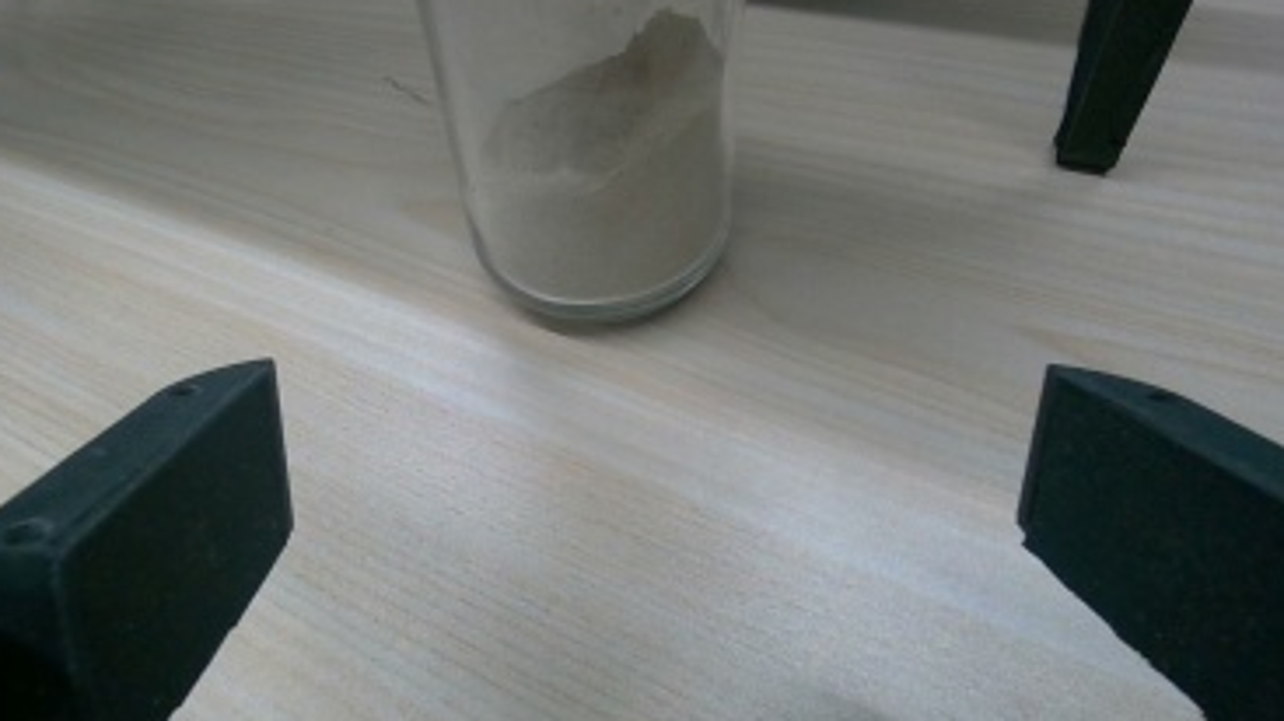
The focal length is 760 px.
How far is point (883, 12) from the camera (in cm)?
27.8
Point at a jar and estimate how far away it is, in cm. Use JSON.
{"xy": [579, 1], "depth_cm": 12.9}
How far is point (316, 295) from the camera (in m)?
0.193
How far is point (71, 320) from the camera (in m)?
0.192
